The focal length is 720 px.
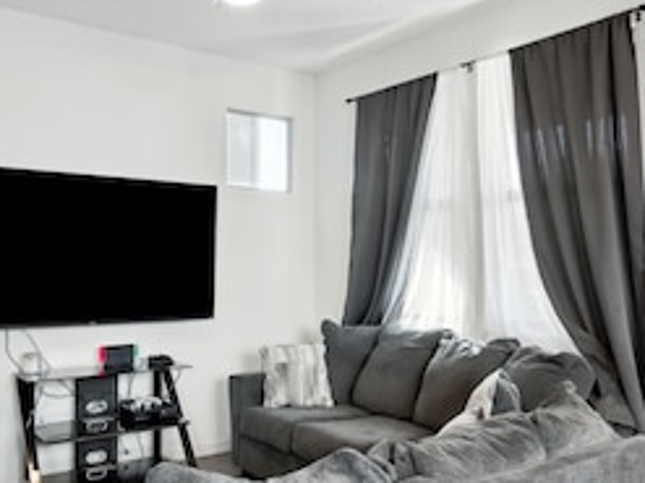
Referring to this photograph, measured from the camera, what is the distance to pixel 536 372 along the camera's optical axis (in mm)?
3223

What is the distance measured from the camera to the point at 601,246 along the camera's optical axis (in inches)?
130

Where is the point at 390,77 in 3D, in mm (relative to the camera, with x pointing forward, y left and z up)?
(4742, -447, 1051)

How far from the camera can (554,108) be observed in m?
3.61

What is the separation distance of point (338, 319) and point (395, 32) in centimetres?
195

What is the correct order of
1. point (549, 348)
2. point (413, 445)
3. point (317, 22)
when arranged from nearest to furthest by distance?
1. point (413, 445)
2. point (549, 348)
3. point (317, 22)

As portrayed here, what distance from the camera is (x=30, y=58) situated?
4.23m

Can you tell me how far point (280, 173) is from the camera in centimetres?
531

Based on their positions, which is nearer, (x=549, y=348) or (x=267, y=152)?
(x=549, y=348)

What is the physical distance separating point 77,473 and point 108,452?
20 centimetres

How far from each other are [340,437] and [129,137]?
2329mm

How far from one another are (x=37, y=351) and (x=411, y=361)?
2.13 m

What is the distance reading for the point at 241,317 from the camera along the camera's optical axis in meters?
4.96

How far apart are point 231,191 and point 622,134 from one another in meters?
2.62

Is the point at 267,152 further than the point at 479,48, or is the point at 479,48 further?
the point at 267,152

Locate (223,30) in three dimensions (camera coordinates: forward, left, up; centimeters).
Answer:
(446, 59, 126)

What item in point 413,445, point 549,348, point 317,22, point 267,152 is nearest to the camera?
point 413,445

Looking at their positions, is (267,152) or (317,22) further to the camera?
(267,152)

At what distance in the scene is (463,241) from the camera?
424cm

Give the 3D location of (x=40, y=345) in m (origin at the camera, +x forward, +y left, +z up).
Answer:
(4.16, 1.62, -0.61)

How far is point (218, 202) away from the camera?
16.0 ft

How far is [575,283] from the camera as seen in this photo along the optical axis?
11.3 feet

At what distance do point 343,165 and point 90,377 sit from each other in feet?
7.30
